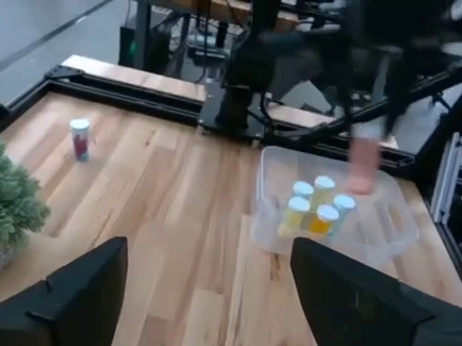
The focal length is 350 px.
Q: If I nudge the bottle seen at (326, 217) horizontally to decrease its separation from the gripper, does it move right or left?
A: Left.
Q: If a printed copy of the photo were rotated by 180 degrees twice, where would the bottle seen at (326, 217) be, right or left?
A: Right.
